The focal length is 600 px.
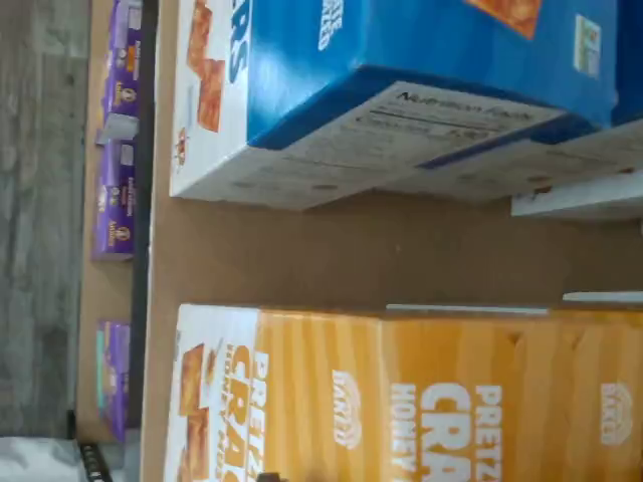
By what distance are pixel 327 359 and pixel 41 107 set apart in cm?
97.8

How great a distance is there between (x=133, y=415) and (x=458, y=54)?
28.6 centimetres

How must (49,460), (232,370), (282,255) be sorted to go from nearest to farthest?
(232,370) < (282,255) < (49,460)

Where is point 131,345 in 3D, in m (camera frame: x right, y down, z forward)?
(-0.117, 0.055, 0.357)

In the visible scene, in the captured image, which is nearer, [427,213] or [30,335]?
[427,213]

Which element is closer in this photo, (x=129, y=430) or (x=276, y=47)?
(x=276, y=47)

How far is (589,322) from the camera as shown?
13.4cm

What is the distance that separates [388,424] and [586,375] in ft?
0.15

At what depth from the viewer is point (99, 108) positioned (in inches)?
33.74

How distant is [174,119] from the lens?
308 mm

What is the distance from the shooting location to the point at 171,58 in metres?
0.32

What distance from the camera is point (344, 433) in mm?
132

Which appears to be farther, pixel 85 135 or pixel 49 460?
pixel 85 135

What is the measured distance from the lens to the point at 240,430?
19.3cm

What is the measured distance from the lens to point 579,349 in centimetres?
13.1

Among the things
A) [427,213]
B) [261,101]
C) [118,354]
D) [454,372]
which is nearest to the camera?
[454,372]

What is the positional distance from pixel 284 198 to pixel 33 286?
2.594ft

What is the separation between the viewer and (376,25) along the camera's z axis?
0.12 meters

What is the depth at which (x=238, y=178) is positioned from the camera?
0.25 meters

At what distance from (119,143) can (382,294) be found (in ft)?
1.68

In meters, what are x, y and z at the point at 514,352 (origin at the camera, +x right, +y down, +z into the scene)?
(0.037, 0.020, 0.123)

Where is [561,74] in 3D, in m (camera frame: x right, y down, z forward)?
(0.053, -0.041, 0.140)

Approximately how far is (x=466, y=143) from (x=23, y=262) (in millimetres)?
921
